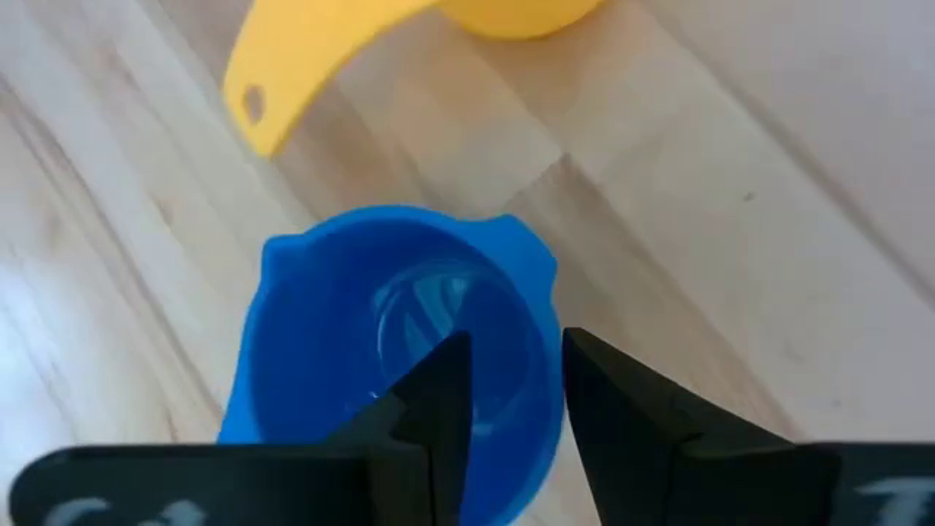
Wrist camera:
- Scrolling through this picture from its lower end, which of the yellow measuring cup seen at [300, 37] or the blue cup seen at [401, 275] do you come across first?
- The blue cup.
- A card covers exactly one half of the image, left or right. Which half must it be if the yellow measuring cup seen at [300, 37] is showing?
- Right.
